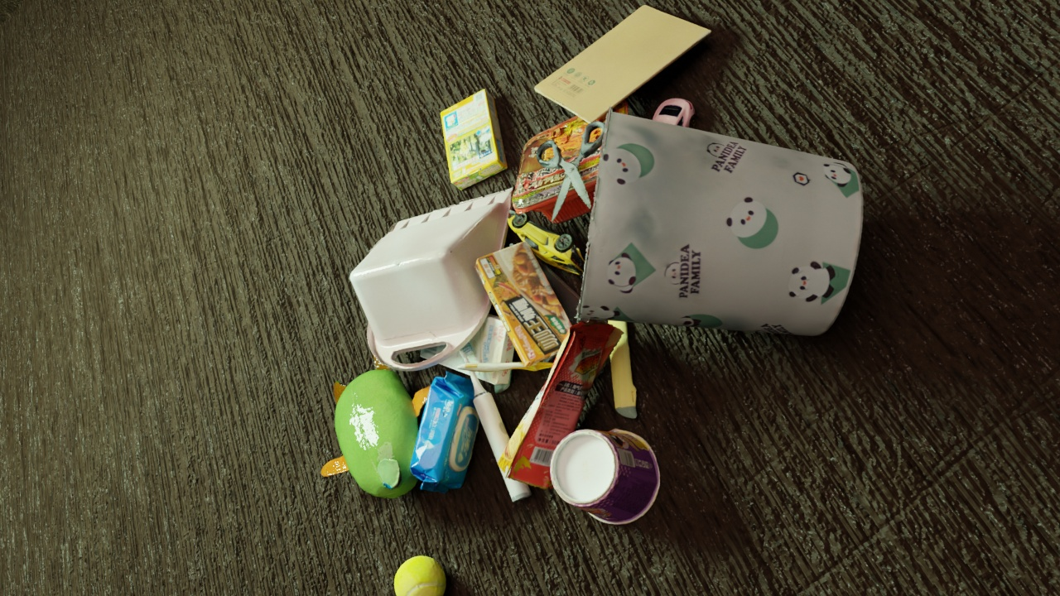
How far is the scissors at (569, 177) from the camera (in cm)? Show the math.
Opposite edges: (590, 123), (590, 209)
True span across the line of sight ≈ 10.5 cm
Span in pixels = 209 − 123 = 86 px
Focal length ≈ 760 px
Depth = focal length × true span / span in pixels = 760 × 10.5 / 86 = 92.8 cm
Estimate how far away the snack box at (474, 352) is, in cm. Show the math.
Opposite edges: (420, 350), (505, 390)
True span across the line of sight ≈ 12.9 cm
Span in pixels = √((505 − 420)² + (390 − 350)²) = 94 px
Depth = focal length × true span / span in pixels = 760 × 12.9 / 94 = 104.3 cm
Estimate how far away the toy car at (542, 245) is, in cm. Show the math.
Opposite edges: (508, 226), (583, 260)
True span across the line of sight ≈ 11.1 cm
Span in pixels = √((583 − 508)² + (260 − 226)²) = 82 px
Depth = focal length × true span / span in pixels = 760 × 11.1 / 82 = 102.9 cm
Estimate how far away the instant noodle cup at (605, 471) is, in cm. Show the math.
Opposite edges: (550, 477), (660, 477)
True span across the line of sight ≈ 12.6 cm
Span in pixels = 660 − 550 = 110 px
Depth = focal length × true span / span in pixels = 760 × 12.6 / 110 = 87.1 cm
